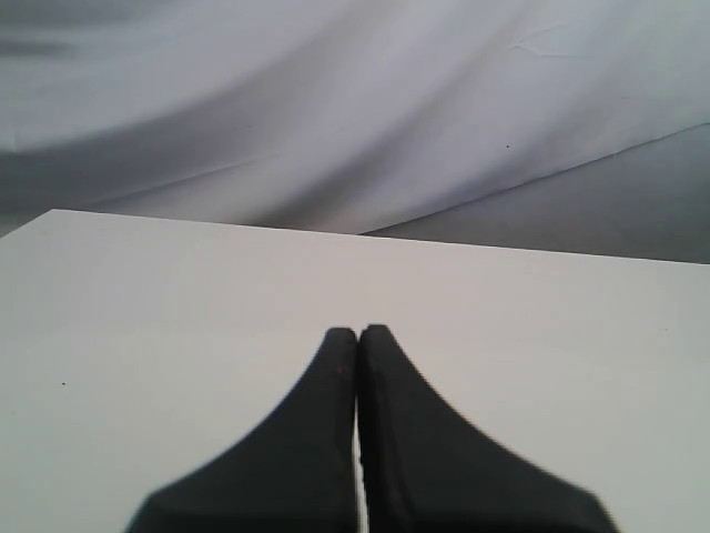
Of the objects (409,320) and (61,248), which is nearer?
(409,320)

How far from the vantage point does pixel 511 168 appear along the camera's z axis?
2.899 feet

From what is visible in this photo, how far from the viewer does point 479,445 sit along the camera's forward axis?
71 millimetres

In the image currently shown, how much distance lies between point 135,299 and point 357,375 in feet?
1.655

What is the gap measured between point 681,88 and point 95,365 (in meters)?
0.842

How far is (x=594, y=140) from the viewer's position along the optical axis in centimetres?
85.3

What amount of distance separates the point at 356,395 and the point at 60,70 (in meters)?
1.003

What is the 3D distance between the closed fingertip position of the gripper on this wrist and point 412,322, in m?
0.413

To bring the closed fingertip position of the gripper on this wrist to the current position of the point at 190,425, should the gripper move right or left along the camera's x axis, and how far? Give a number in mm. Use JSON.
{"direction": "left", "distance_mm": 118}

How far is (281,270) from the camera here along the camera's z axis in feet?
2.029

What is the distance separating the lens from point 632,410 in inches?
16.67

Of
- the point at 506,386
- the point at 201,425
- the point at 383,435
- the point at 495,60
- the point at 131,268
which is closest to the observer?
the point at 383,435

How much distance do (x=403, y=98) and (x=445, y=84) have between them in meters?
0.067

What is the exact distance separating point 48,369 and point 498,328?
0.393m

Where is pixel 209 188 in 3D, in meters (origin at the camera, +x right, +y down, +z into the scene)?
(-0.253, -0.094, 0.962)

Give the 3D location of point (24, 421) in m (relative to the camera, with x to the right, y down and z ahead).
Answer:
(-0.233, 0.128, 0.392)

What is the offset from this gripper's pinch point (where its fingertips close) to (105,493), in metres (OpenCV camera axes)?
(-0.154, 0.123, 0.220)

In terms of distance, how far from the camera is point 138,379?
43.9cm

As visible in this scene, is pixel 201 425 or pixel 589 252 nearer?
pixel 201 425

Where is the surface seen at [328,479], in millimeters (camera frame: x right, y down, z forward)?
(-3, 26, 60)

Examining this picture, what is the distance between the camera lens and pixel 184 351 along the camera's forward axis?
474 millimetres

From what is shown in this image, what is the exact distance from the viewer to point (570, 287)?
0.604m

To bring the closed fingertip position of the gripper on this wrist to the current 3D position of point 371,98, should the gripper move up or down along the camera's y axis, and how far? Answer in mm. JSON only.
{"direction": "up", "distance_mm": 258}

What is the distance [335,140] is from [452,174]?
0.655 ft

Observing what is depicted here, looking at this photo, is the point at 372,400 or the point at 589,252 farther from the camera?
the point at 589,252

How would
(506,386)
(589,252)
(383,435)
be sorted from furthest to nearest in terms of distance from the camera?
(589,252) → (506,386) → (383,435)

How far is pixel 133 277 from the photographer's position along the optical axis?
0.593 m
